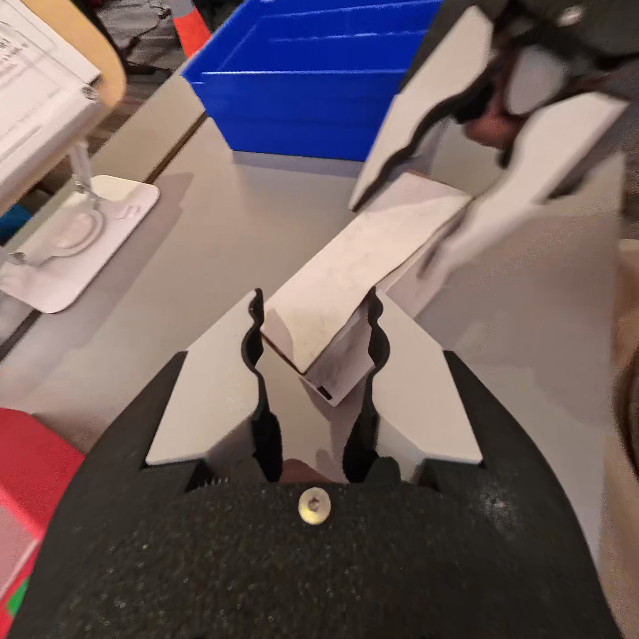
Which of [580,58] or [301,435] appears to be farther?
[301,435]

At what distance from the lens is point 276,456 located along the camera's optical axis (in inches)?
8.78

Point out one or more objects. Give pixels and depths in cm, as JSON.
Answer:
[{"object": "grey tabletop", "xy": [214, 242], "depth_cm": 34.1}, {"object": "mailer box", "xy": [349, 276], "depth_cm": 15.7}, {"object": "blue bin", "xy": [304, 86], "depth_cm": 28.6}, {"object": "red bin", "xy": [31, 484], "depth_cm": 16.5}]

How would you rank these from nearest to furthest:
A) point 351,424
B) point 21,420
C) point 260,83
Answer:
point 351,424
point 21,420
point 260,83

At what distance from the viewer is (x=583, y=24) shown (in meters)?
0.105

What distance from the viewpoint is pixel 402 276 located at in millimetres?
155

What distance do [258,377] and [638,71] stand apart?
18.2 cm

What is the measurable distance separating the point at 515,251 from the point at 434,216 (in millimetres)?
157

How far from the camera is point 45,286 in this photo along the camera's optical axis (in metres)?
0.357

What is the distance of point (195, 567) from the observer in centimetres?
4.2

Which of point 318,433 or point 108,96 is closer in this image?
point 318,433

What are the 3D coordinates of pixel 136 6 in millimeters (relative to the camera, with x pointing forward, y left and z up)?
(2817, 1925, 3286)

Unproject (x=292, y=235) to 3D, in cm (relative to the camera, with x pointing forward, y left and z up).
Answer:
(32.3, 3.3, 10.2)

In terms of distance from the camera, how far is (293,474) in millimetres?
217

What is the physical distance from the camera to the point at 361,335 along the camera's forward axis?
16.2 cm

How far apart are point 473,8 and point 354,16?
373mm

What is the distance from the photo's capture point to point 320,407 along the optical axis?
235mm

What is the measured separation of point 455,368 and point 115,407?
12.50 inches
